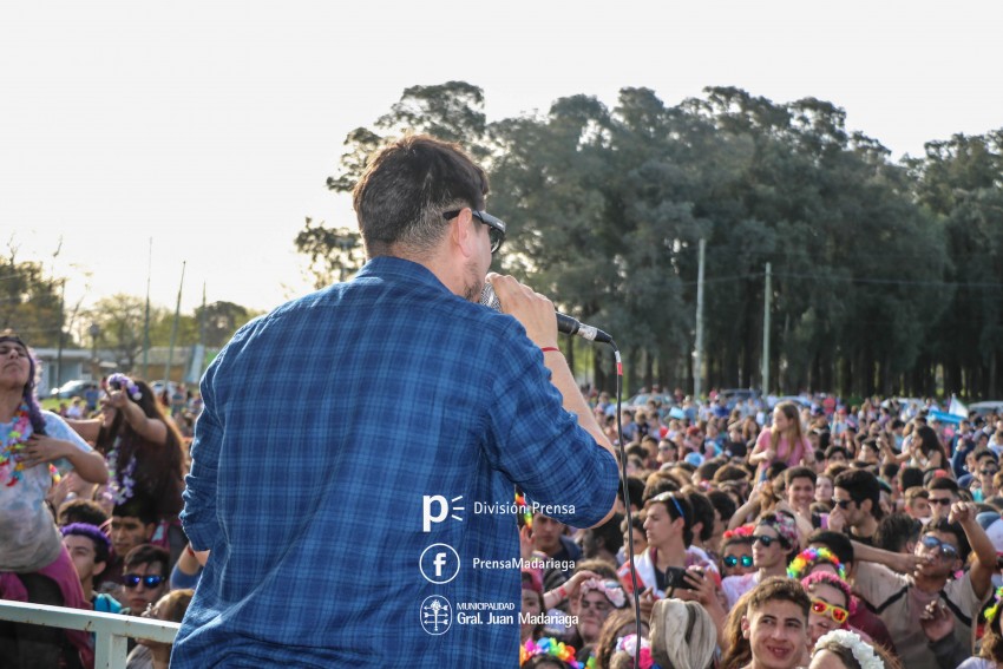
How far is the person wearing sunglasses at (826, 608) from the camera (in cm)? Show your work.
Edge pixels: (814, 571), (824, 634)
Real span ≈ 28.1 cm
Span in pixels = √((824 − 814)² + (634 − 571)²) = 64 px
Focal length ≈ 1230 px
Depth = focal length × real span ÷ span in pixels = 1230 × 28.1 ÷ 64 = 540.0 cm
